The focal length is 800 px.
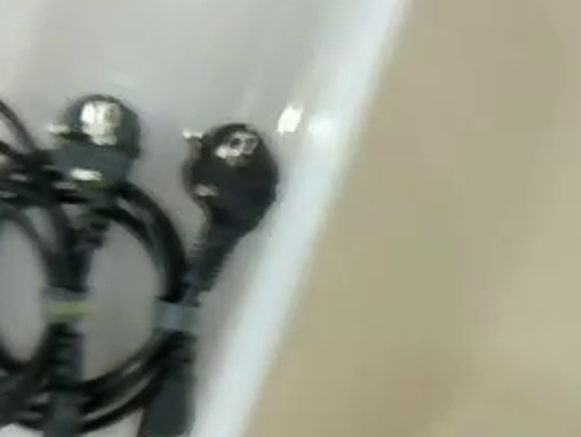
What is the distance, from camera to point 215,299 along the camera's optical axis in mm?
354

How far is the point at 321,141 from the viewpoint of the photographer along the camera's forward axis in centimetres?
25.4

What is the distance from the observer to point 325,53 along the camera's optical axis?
1.147ft

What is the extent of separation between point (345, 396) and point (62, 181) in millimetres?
164

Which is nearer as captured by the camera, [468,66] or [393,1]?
[393,1]

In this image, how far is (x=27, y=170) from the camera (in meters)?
0.33

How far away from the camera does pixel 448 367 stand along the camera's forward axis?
1.206 ft

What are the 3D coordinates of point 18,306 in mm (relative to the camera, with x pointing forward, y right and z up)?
(363, -130, -40)

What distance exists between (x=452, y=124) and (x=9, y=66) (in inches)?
8.27

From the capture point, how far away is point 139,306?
360 mm

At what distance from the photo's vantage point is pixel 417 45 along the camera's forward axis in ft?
1.18

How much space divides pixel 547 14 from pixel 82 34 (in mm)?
217

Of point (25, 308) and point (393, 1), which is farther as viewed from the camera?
point (25, 308)

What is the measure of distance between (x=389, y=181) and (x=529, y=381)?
0.12 metres

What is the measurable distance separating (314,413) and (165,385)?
78 millimetres

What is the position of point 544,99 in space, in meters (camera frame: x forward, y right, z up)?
(0.355, 0.117, 0.056)

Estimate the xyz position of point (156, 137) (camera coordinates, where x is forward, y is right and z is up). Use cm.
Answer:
(35.8, -6.1, 3.7)

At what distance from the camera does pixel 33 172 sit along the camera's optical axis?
1.076ft

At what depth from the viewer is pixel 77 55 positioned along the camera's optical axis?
0.36 m

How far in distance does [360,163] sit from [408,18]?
0.232ft
